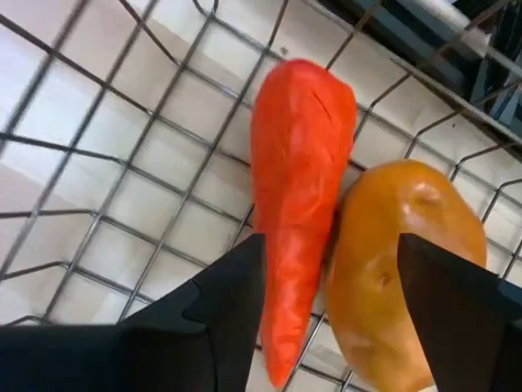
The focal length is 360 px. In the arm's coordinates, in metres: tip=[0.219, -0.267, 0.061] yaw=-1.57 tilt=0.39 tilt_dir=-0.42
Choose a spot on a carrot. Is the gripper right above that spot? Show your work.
Carrot: at (303, 122)
Going straight down, the gripper lands at: (318, 236)
Offset right in the image ~ -0.007 m
Offset up in the image ~ 0.046 m
Image right, in the arm's axes = (cos(yaw), sin(yaw)) = (cos(-1.57), sin(-1.57)) = (0.001, -1.000)
Image up, in the arm's axes = (-sin(yaw), cos(yaw)) = (1.000, 0.001)
Move = offset right * image right + offset up * image up = -0.007 * (0.001, -1.000) + 0.046 * (1.000, 0.001) = (0.046, 0.007) m
New position = tip + move = (0.219, -0.267) + (0.046, 0.007) = (0.265, -0.260) m
Distance to move = sqrt(0.046**2 + 0.007**2) = 0.047 m
Lined up (within 0.02 m)? 0.047 >= 0.02, so no
